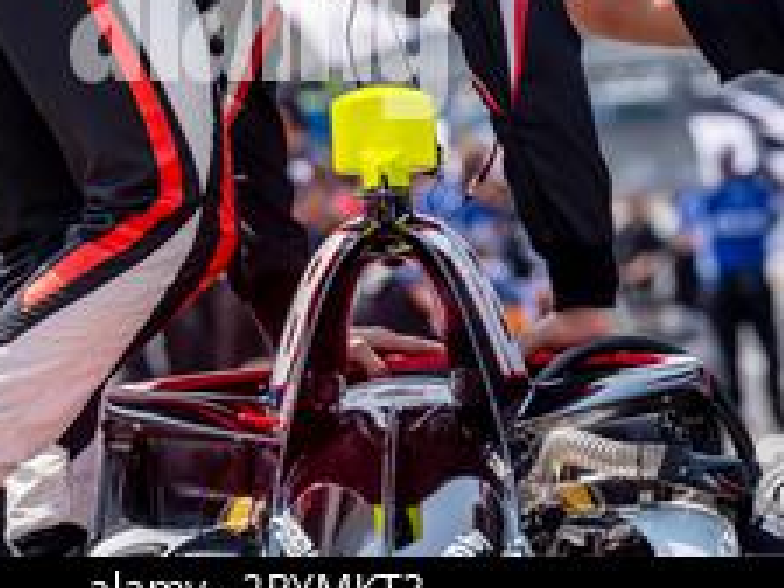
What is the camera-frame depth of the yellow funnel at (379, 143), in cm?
383.8
